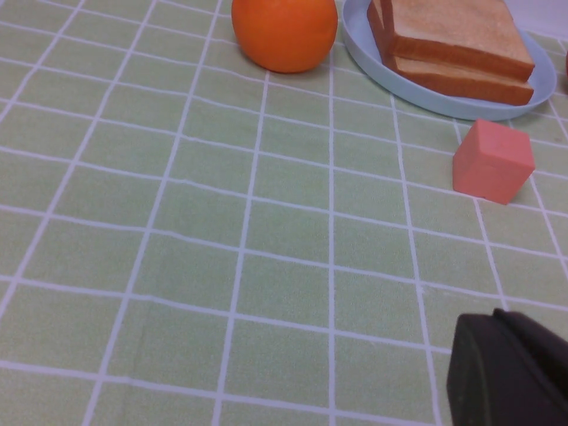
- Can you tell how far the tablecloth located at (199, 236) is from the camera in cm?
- 27.3 cm
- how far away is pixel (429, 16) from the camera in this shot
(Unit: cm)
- 41.8 cm
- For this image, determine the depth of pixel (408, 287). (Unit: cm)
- 28.2 cm
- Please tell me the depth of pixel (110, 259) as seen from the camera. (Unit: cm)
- 25.2 cm
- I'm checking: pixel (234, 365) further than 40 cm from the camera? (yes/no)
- No
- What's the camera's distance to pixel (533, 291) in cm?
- 30.1 cm
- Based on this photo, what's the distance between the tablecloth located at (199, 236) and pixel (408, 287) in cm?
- 11.3 cm
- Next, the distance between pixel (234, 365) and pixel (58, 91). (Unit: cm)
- 20.1 cm
